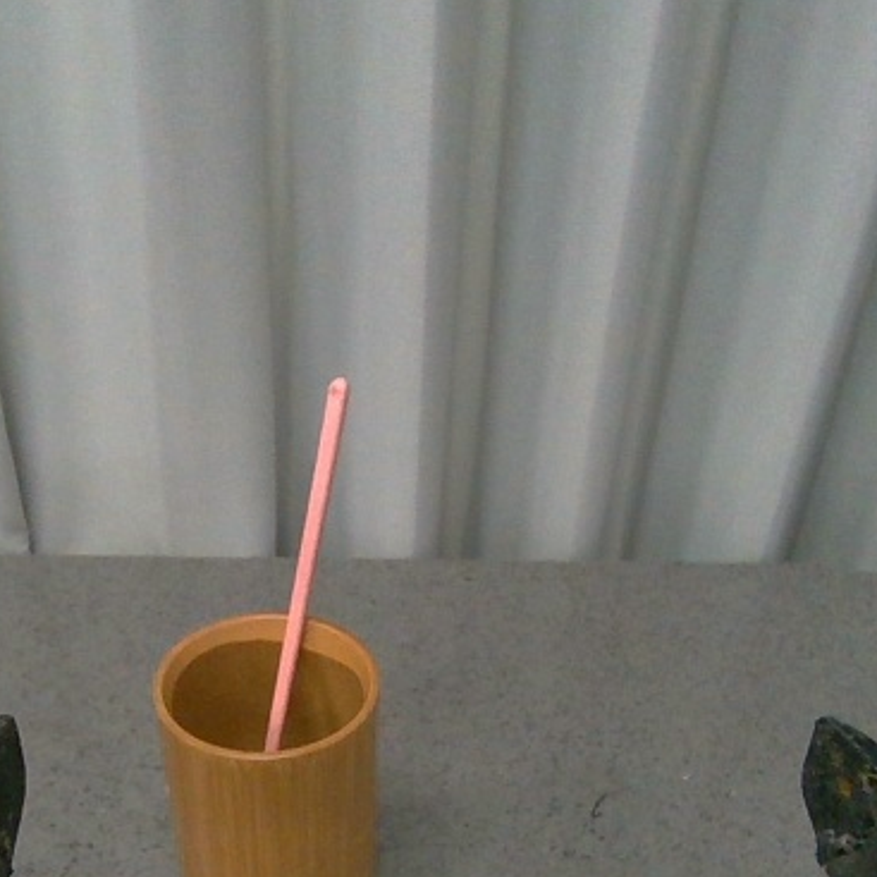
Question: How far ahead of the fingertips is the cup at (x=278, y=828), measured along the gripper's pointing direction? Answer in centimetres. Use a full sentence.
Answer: Projected onto the approach axis, the distance from the fingertips to the cup at (x=278, y=828) comes to 15.8 centimetres.

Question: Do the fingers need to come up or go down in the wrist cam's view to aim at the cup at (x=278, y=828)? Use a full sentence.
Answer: Judging by the wrist camera, the tool tip reaches alignment with the cup at (x=278, y=828) by moving down.

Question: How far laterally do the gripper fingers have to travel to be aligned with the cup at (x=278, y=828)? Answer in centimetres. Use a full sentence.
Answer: Seen from the wrist camera, the cup at (x=278, y=828) is offset from the fingertips by 2.2 centimetres left.

